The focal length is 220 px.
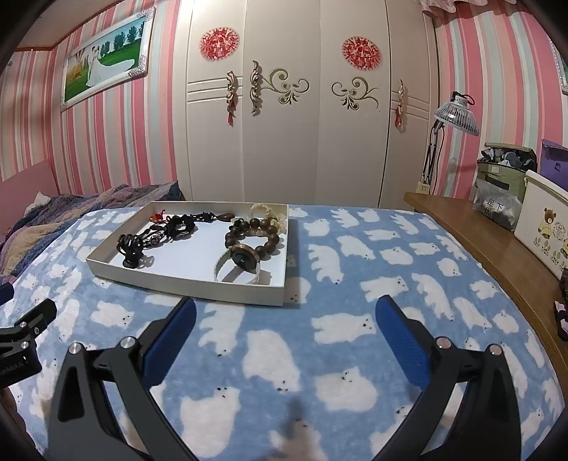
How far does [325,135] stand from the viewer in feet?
3.509

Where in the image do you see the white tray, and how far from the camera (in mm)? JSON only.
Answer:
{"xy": [185, 283], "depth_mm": 244}

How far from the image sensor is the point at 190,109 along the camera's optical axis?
3.139 ft

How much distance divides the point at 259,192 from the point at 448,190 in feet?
3.864

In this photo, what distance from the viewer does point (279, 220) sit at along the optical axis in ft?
1.401

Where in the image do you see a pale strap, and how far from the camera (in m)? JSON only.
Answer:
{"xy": [243, 262], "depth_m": 0.302}

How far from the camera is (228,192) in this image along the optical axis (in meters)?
1.200

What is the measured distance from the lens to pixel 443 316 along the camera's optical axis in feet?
0.737

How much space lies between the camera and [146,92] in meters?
1.303

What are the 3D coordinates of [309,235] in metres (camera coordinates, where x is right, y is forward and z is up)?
(0.047, 0.404, -0.005)

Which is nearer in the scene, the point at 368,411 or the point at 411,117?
the point at 368,411

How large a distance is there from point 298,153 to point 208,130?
19.63 inches

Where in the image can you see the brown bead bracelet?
(254,233)

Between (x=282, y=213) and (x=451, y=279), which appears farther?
(x=282, y=213)

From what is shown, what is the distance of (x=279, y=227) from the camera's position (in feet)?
1.331

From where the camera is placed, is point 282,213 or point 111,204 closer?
point 282,213

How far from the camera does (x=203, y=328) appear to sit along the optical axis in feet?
0.718

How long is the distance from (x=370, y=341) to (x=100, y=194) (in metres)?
1.893

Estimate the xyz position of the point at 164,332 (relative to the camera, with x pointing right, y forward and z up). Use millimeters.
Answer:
(-49, 73, -41)

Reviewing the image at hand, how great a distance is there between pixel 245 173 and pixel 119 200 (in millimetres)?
887
